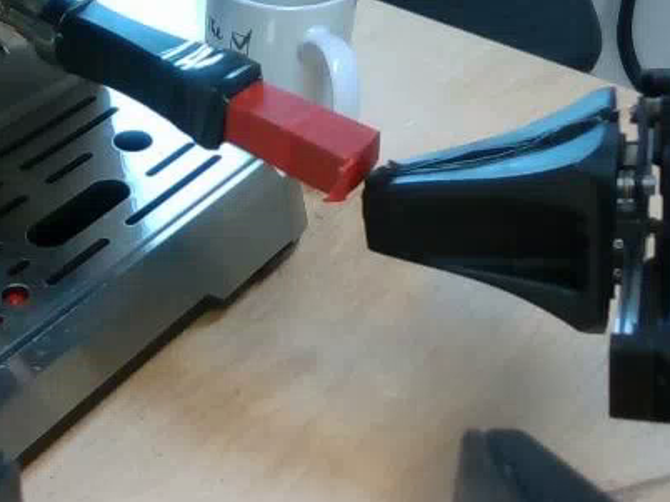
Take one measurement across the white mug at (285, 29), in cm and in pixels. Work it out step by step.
True size ≈ 7.6 cm
Edge pixels: (205, 29), (350, 29)
Size in the image = 350 - 205 = 145 px
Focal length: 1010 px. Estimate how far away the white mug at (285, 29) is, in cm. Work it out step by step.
Distance = focal length · true size / size in the image = 1010 · 7.6 / 145 = 52.9 cm
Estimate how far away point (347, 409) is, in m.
0.435
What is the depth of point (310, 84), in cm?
52.6
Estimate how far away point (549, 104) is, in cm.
62.5
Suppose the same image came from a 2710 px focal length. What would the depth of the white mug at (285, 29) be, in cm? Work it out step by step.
Distance = focal length · true size / size in the image = 2710 · 7.6 / 145 = 142.0 cm
